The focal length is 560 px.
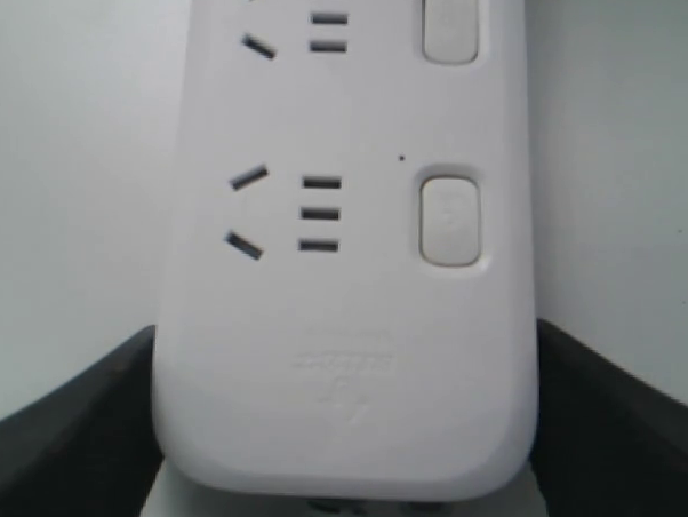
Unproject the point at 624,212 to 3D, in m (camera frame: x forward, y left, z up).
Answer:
(0.139, -0.068, 0.011)

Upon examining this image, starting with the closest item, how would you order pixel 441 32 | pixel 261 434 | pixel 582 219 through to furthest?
1. pixel 261 434
2. pixel 441 32
3. pixel 582 219

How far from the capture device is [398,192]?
0.100m

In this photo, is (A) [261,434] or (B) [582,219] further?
(B) [582,219]

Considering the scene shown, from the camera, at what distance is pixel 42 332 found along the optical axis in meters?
0.136

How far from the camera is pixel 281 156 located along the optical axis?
10.2cm

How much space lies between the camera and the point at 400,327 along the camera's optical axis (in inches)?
3.74

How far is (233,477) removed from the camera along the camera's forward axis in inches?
3.62

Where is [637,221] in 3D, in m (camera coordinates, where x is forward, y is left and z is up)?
(0.138, -0.071, 0.009)

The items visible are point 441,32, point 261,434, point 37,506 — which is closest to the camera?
point 37,506

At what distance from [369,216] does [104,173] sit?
0.264 feet

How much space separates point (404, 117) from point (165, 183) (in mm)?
69

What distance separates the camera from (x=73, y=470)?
0.078 m

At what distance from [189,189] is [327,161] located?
0.084 ft

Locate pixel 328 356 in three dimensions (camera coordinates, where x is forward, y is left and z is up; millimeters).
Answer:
(94, 3, -16)

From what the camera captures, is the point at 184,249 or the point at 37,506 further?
the point at 184,249

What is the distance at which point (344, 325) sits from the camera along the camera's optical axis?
95mm

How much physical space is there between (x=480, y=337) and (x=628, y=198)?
70mm

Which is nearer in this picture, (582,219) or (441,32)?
(441,32)

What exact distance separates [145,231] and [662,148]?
13.0 centimetres

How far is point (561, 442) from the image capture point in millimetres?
98

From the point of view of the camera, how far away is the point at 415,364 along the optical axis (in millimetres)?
94

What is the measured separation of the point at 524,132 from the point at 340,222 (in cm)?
4.0
